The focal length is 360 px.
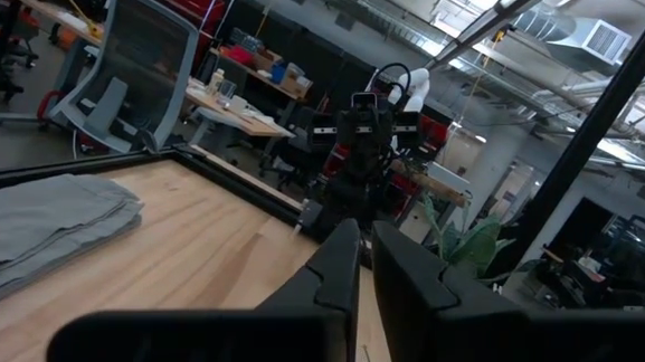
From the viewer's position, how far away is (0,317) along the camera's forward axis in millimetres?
287

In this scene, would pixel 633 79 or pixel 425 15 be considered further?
pixel 425 15

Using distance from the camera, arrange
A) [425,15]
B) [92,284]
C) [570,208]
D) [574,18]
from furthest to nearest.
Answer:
[570,208], [425,15], [574,18], [92,284]

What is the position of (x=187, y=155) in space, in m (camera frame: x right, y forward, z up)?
(-0.300, 0.811, 0.056)

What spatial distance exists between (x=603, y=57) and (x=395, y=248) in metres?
3.963

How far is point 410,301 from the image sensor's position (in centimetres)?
7.1

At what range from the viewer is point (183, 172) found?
750 millimetres

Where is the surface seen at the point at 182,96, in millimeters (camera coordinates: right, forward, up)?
(-634, 1654, 384)

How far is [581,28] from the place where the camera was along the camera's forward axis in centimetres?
306.4

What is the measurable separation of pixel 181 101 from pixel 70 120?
20.18 inches

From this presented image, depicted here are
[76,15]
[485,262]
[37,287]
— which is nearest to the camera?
[37,287]

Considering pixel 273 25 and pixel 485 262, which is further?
pixel 273 25

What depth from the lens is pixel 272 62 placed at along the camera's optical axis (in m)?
5.035

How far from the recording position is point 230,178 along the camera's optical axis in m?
0.826

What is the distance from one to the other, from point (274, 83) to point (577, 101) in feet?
11.974

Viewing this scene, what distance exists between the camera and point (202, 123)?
1.850m

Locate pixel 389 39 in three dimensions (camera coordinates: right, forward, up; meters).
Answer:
(0.910, 4.844, 1.913)

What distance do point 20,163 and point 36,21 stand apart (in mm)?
1318

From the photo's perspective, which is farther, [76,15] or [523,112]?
[523,112]

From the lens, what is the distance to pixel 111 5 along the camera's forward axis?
161.3 cm

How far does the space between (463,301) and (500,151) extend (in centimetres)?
534.9

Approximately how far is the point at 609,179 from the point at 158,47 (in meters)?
5.434

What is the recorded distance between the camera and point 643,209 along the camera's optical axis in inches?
176.32
